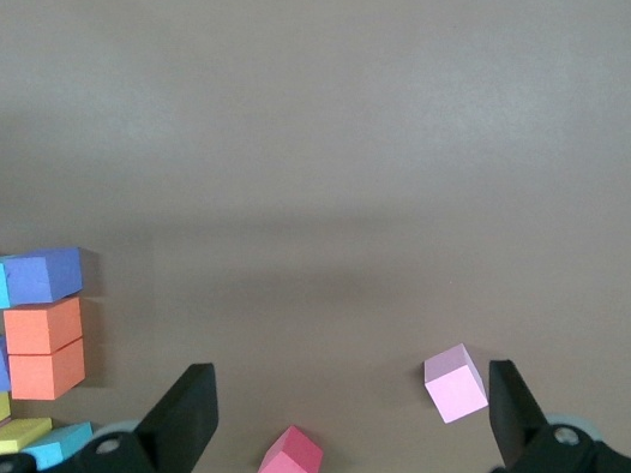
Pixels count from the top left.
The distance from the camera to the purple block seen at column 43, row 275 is 60 cm.
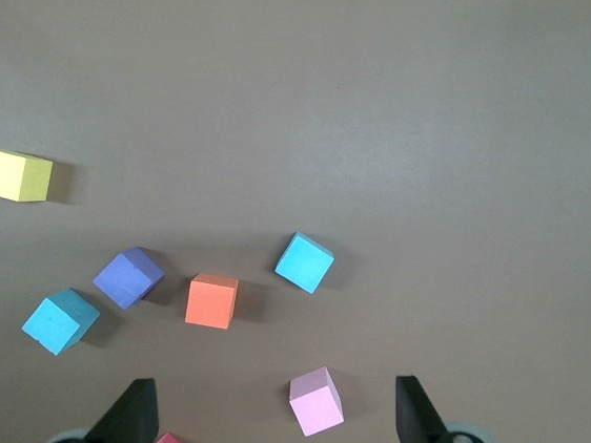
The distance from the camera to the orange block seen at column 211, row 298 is 56 cm.
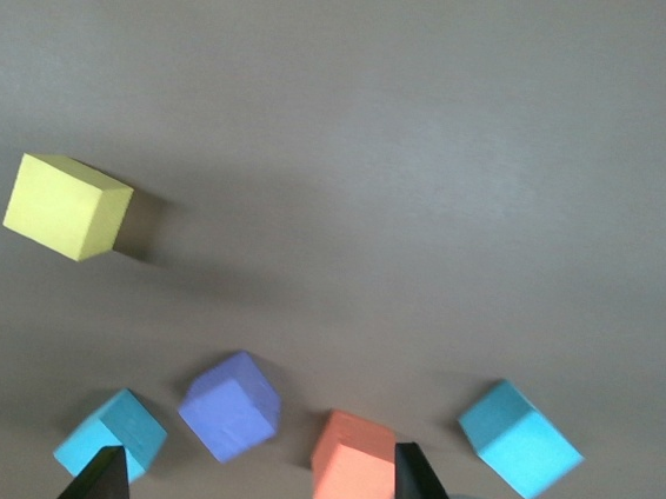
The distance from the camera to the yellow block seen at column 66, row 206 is 34 cm.
